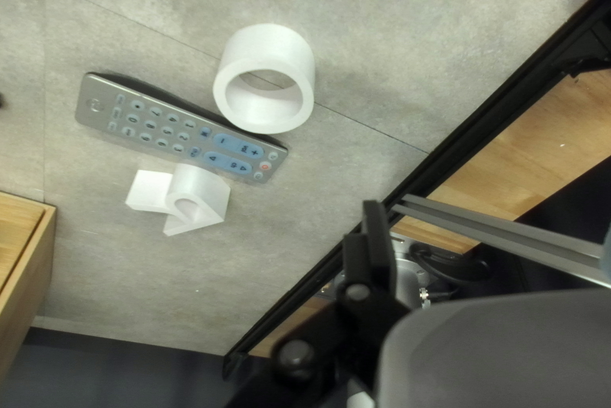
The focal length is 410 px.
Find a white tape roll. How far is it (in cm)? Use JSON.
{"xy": [264, 47], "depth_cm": 25.3}
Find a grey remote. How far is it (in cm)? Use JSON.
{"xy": [126, 108], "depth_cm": 28.9}
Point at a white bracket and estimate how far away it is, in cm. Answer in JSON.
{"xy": [189, 193], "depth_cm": 34.5}
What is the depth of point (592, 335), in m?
0.08
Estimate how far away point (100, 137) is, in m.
0.35
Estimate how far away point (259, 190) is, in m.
0.41
